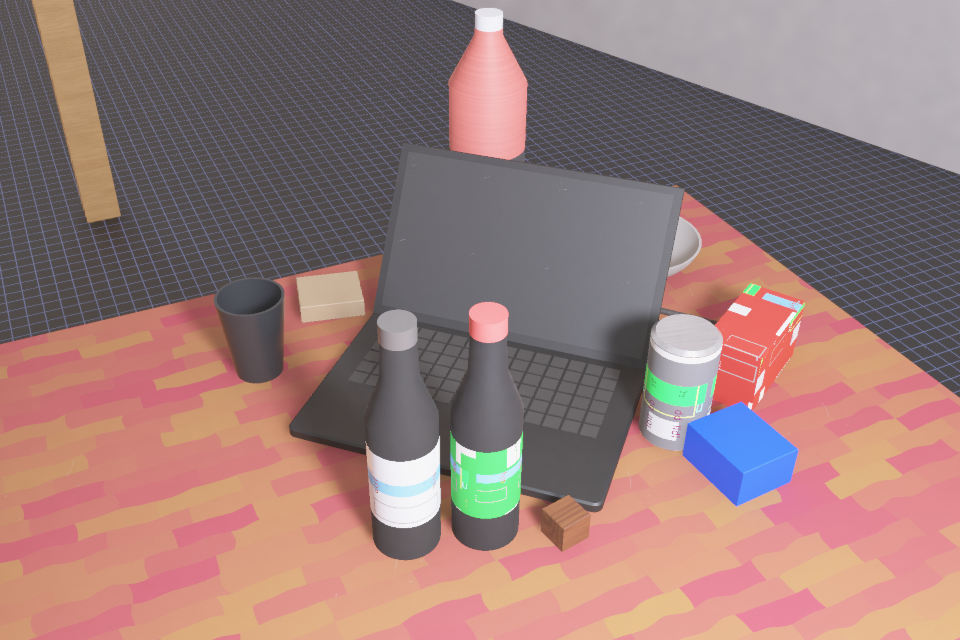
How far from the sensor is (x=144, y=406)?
1.039 m

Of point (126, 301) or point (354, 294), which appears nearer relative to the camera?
point (354, 294)

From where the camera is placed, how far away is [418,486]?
831mm

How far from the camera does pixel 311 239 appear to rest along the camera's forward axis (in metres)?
2.769

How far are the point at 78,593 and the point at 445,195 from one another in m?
0.548

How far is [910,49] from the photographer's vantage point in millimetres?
3069

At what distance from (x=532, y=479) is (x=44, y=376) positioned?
0.533 metres

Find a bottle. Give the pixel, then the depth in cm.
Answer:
(402, 446), 80.1 cm

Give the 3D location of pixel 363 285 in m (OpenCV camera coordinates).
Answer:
(-0.140, -0.041, 1.224)

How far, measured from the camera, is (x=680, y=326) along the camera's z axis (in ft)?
3.124

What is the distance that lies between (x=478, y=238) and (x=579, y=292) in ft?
0.417

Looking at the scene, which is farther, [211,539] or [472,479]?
[211,539]

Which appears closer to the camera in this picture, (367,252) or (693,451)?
(693,451)

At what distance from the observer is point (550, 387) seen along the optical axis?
1.050 meters

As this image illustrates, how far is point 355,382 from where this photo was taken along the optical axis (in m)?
1.055

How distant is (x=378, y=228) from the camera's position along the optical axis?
2.820 m

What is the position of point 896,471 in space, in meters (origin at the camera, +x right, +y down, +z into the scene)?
(0.396, 0.144, 0.972)

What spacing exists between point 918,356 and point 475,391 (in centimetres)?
186.9
